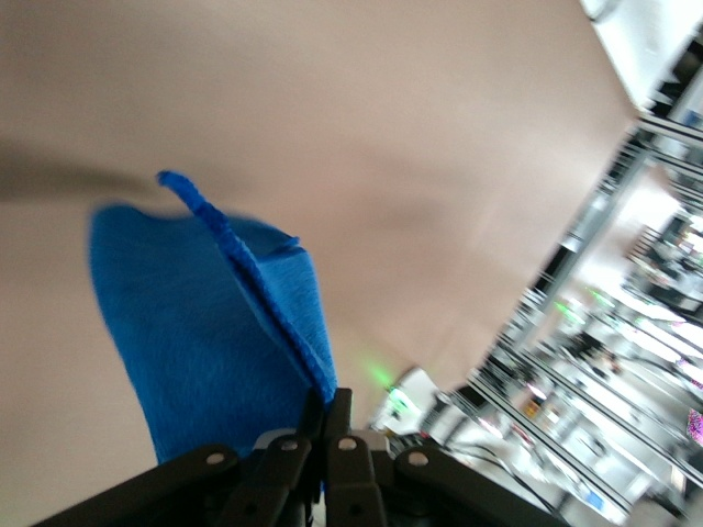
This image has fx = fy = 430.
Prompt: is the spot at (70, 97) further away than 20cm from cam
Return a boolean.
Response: True

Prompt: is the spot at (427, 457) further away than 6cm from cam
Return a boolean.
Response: True

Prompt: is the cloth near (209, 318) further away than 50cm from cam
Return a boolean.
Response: False

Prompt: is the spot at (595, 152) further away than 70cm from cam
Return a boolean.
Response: True

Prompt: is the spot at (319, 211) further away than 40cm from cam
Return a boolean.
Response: True

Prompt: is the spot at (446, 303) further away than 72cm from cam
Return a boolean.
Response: True

